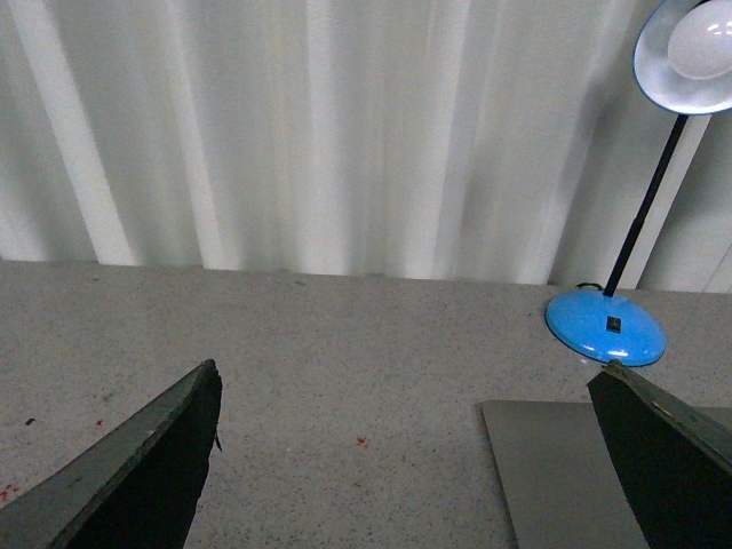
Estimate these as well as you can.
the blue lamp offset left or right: Right: 259 millimetres
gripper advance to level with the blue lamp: 346 millimetres
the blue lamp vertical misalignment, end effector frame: Up: 40 millimetres
